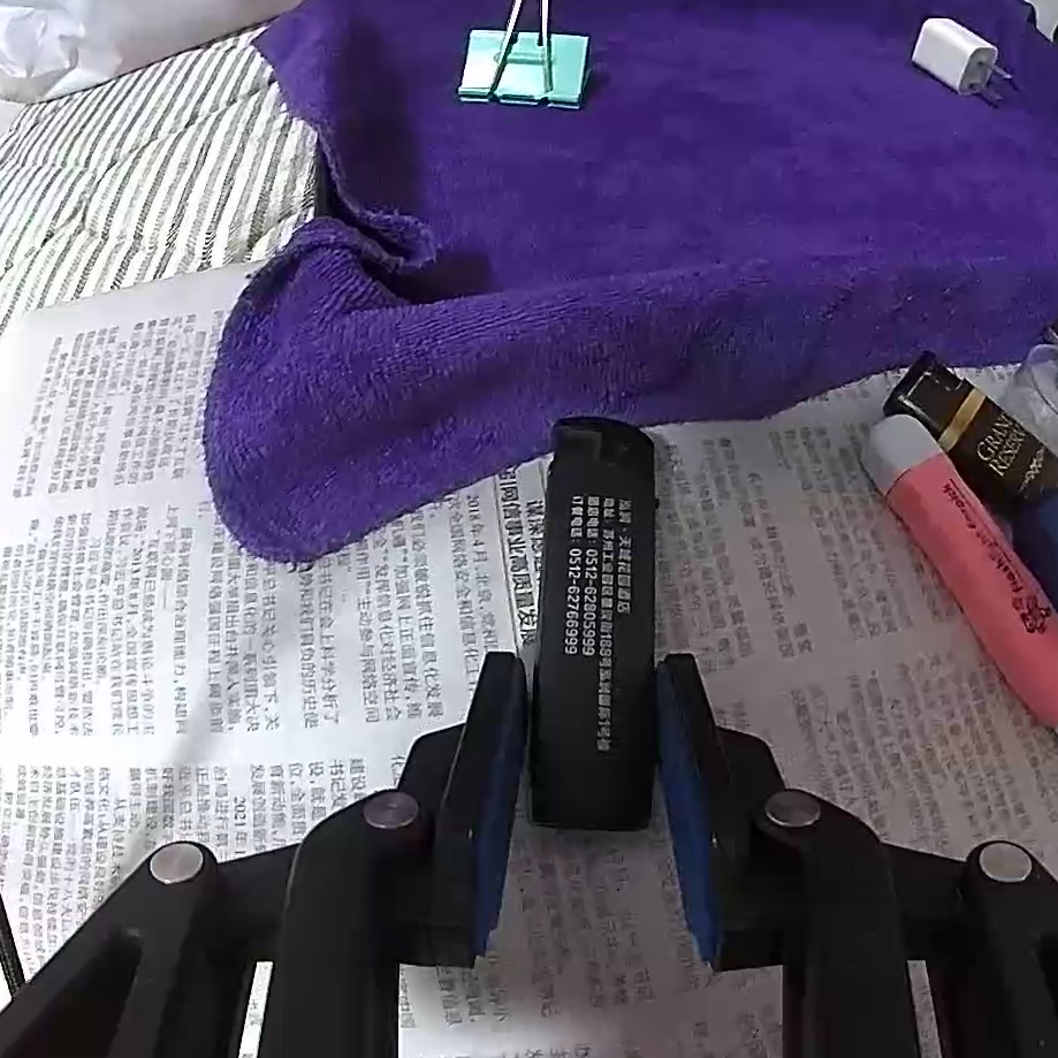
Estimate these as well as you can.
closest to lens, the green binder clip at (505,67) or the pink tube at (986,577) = The pink tube.
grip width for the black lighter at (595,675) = 20 millimeters.
